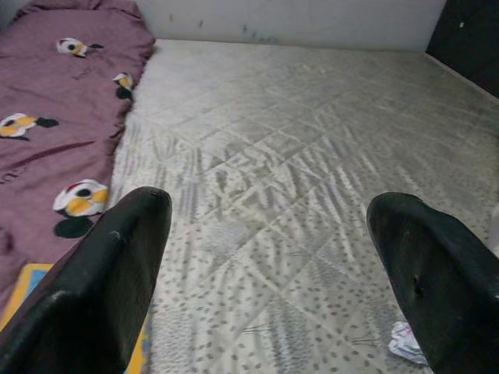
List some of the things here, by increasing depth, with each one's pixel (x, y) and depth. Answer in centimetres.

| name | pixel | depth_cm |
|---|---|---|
| yellow and blue book | [31, 274] | 41.5 |
| purple blanket | [69, 69] | 92.9 |

